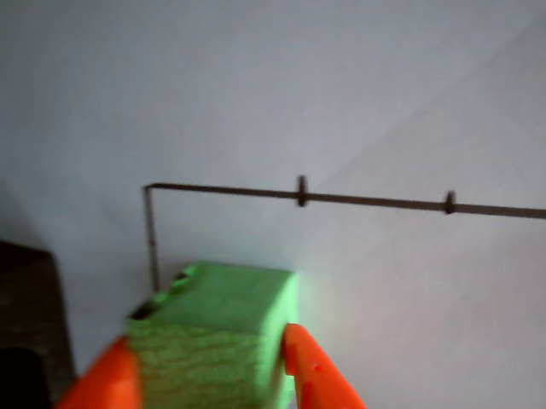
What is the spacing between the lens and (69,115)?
117mm

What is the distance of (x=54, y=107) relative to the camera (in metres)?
0.118

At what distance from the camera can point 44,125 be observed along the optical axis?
0.401ft

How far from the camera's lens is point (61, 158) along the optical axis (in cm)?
12.4

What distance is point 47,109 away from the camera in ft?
0.392

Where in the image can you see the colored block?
[217, 327]
